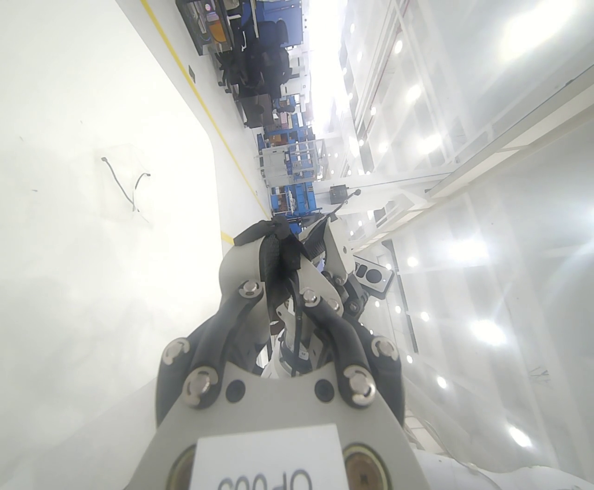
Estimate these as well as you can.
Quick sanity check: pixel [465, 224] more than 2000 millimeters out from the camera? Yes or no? Yes
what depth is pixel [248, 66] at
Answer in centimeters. 324.9 centimeters
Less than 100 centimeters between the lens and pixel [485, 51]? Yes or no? No
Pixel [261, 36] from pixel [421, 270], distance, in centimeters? 626.4 centimeters
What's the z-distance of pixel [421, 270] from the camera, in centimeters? 576.6 centimeters
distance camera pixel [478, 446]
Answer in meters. 4.310 meters
